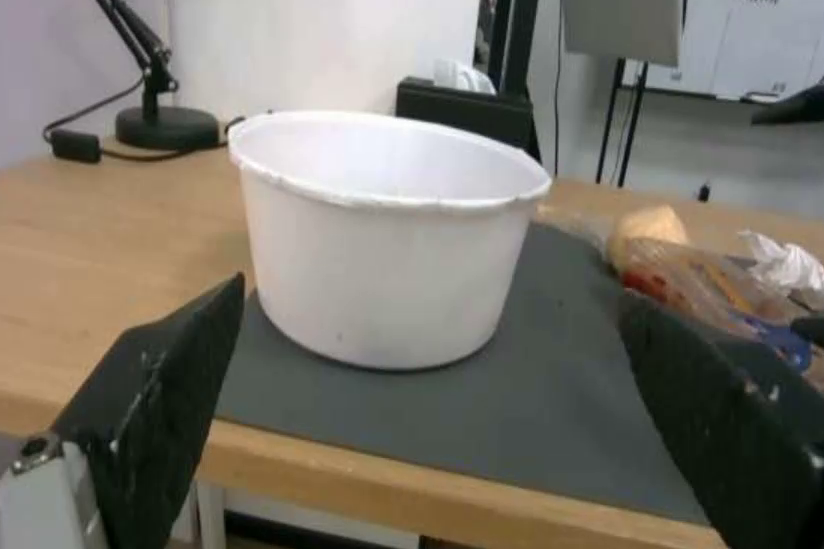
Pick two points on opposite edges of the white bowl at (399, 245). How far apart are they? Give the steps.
Actual size ≈ 17.6 cm
Edge pixels: (247, 217), (514, 266)
Size in pixels = sqrt((514 - 247)^2 + (266 - 217)^2) = 271 px
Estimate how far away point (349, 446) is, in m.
0.266
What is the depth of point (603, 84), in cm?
278.4
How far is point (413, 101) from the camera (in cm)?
70.7
